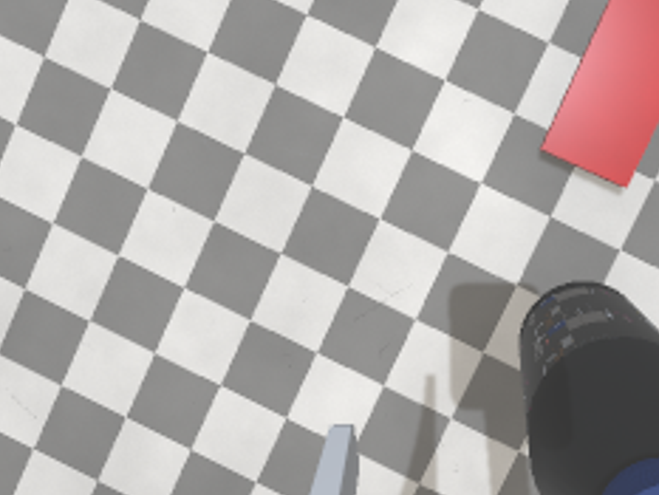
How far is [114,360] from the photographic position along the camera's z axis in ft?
1.194

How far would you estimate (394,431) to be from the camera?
339mm

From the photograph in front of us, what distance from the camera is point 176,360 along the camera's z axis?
14.07 inches

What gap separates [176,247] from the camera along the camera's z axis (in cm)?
35.2

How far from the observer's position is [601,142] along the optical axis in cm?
28.6

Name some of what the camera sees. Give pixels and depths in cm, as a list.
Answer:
- bottle (629,431): 17.0 cm
- block (623,83): 28.1 cm
